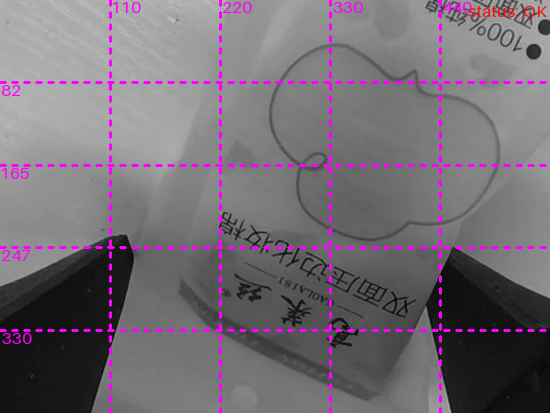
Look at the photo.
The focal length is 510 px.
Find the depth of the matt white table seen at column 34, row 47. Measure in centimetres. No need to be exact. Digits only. 14
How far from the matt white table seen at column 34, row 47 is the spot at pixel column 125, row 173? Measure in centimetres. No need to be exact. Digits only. 4
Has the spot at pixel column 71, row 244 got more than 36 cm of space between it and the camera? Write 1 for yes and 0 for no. 0
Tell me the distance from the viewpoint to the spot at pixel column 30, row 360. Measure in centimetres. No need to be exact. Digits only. 10
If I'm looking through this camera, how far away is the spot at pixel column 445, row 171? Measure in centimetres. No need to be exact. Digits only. 11
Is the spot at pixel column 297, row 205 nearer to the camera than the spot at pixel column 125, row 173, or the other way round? spot at pixel column 297, row 205
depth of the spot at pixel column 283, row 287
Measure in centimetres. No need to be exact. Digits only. 13
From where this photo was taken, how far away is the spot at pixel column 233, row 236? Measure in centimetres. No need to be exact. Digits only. 12
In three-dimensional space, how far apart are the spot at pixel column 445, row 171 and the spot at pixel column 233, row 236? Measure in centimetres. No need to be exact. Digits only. 5
